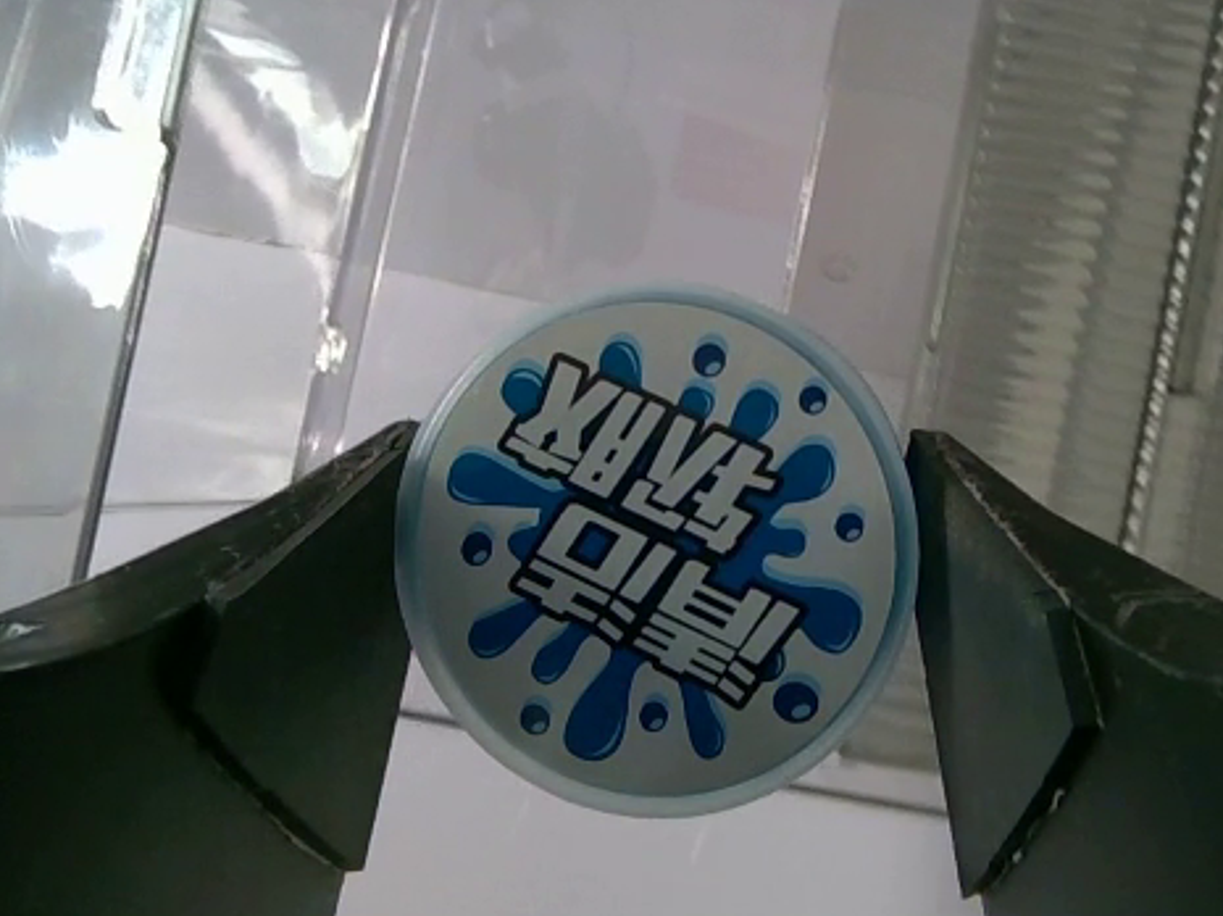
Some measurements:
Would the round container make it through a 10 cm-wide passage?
yes

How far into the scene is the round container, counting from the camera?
Estimated at 12.2 cm.

